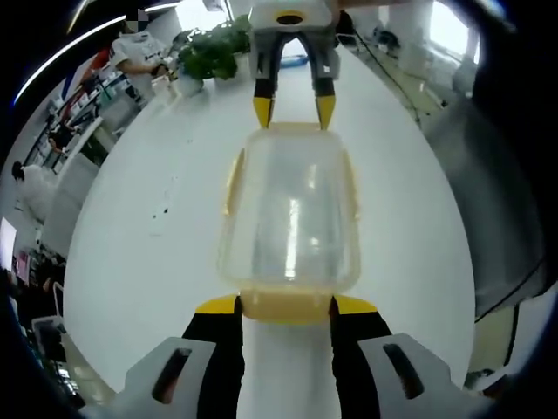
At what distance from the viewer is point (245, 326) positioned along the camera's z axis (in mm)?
209

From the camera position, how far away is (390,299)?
201 mm

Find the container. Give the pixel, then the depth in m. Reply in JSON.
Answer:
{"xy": [289, 214], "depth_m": 0.222}

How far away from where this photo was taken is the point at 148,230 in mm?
301

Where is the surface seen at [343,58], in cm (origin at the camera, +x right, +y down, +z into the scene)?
(29.1, -74.9, 65.1)

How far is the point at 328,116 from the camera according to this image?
0.189 meters

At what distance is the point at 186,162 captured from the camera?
37.6 cm

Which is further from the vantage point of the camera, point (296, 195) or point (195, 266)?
point (195, 266)

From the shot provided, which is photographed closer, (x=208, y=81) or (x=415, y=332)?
(x=415, y=332)

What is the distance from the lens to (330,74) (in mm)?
159

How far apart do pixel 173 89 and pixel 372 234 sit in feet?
2.931

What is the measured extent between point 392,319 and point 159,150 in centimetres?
64.6

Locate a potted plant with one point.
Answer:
[209,54]

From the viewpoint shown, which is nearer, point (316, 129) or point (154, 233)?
point (316, 129)

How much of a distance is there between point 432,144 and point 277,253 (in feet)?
1.466

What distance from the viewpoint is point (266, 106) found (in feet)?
0.614

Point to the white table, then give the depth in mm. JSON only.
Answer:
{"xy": [140, 262], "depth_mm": 269}

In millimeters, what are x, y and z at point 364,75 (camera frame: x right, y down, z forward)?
(309, -513, 521)

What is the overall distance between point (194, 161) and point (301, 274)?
1.106 ft

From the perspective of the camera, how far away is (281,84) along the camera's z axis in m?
0.513
